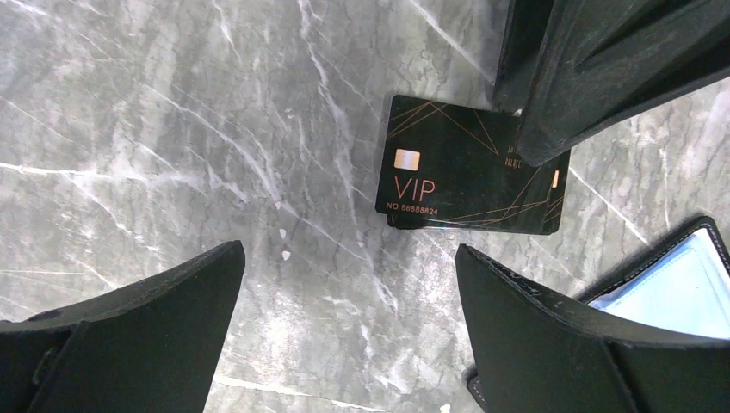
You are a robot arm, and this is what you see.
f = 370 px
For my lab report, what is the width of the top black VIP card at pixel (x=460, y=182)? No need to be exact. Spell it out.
Two inches.
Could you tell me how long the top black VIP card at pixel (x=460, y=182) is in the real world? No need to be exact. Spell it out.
Four inches.
